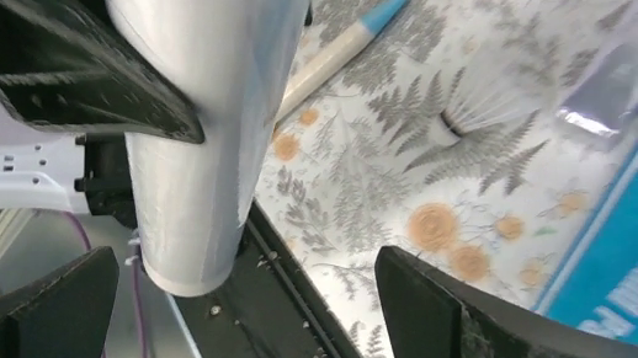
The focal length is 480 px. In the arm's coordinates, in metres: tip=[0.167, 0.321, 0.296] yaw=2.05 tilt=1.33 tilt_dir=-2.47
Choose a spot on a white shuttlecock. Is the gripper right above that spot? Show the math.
White shuttlecock: at (480, 126)
Going straight down, the gripper lands at: (477, 338)
Offset right in the image ~ 0.036 m
Offset up in the image ~ 0.156 m
Image right, in the arm's axes = (cos(yaw), sin(yaw)) = (cos(2.05), sin(2.05)) = (-0.461, 0.887)
Image up, in the arm's axes = (-sin(yaw), cos(yaw)) = (-0.887, -0.461)
Move = offset right * image right + offset up * image up = 0.036 * (-0.461, 0.887) + 0.156 * (-0.887, -0.461) = (-0.155, -0.040) m
Goal = tip + move = (0.167, 0.321) + (-0.155, -0.040) = (0.012, 0.281) m
Distance to move = sqrt((-0.155)**2 + (-0.040)**2) = 0.160 m
Lined up (within 0.02 m)? 0.160 >= 0.02, so no
